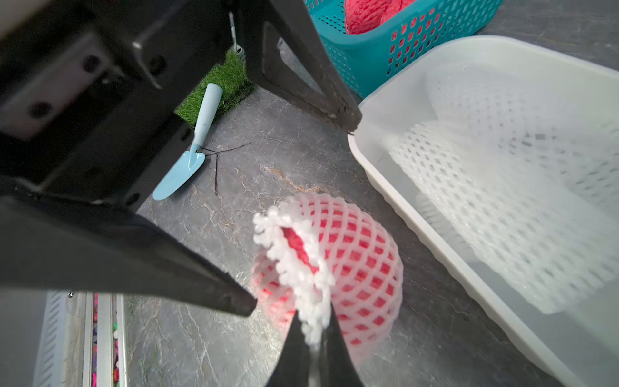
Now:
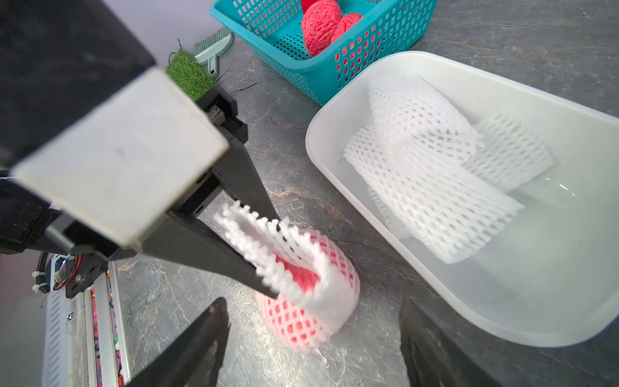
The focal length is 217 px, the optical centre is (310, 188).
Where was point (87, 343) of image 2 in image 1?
[85, 326]
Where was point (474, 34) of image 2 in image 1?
[554, 26]
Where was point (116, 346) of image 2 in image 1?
[115, 334]
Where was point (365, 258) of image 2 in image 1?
[407, 279]
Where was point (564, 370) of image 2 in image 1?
out of view
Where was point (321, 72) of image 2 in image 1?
[373, 52]
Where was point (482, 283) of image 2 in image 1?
[566, 335]
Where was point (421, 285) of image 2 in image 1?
[479, 324]
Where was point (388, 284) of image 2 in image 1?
[435, 316]
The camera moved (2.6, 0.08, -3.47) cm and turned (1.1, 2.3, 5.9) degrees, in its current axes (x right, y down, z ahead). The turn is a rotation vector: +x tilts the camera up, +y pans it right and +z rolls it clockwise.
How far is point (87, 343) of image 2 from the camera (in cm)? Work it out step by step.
Match in image 1: (85, 326)
Lens distortion: small, but non-square pixels can throw off triangulation
Estimated depth: about 29.5 cm
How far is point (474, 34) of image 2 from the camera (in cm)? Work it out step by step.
Match in image 1: (554, 26)
Lens distortion: small, but non-square pixels can throw off triangulation
Estimated depth: about 29.9 cm
